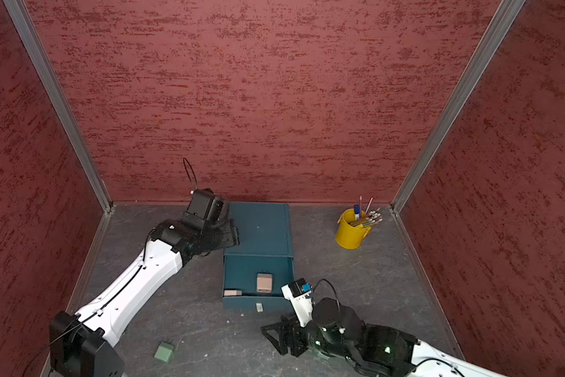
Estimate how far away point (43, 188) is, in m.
0.875
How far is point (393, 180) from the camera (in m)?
1.189
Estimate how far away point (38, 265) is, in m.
0.848
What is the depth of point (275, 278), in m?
0.834
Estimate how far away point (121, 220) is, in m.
1.181
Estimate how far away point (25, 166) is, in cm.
80.1
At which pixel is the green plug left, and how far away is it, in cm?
(165, 352), 84.2 cm
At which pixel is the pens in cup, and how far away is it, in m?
(368, 217), 0.968 m
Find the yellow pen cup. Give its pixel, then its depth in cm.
(349, 236), 105.9 cm
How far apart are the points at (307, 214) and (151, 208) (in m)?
0.627
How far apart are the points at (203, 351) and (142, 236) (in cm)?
49.2
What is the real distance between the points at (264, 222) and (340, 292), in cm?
36.0
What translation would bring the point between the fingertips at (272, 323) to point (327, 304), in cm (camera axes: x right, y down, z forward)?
8.1, -8.3, -16.4
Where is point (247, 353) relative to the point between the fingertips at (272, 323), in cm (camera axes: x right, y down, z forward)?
-5.5, 12.9, 15.2
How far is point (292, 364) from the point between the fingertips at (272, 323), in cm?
21.5
